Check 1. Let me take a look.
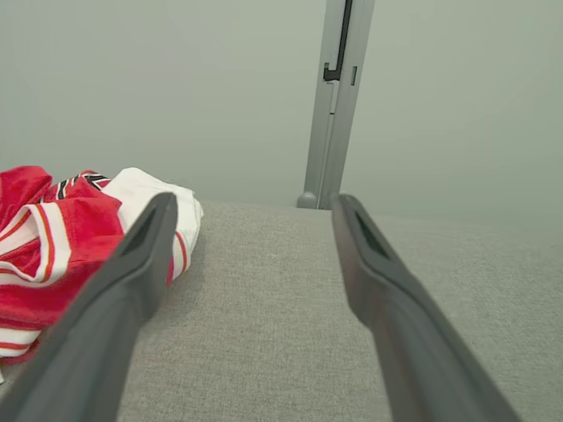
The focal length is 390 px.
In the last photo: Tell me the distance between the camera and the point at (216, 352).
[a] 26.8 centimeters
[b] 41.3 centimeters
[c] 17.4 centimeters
a
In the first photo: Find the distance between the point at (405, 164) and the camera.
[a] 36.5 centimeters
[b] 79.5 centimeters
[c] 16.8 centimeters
b
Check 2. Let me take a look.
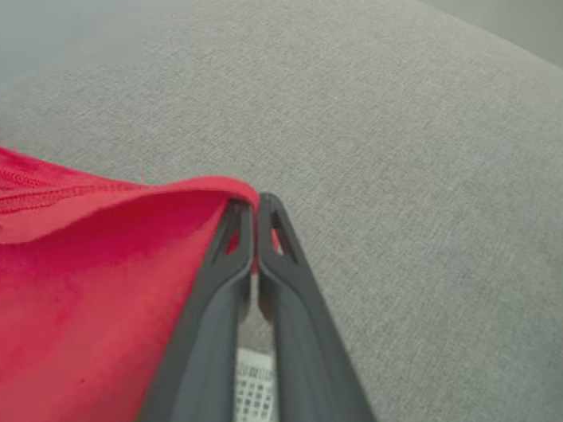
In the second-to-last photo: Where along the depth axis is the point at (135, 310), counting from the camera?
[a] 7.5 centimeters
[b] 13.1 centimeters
a
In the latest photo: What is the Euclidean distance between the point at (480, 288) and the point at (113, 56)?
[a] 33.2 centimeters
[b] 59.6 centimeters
a
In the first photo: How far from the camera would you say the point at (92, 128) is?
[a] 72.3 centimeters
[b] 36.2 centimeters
a
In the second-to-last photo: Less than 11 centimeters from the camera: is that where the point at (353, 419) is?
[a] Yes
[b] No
b
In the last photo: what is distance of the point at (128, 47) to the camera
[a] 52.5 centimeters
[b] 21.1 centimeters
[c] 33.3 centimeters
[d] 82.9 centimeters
c
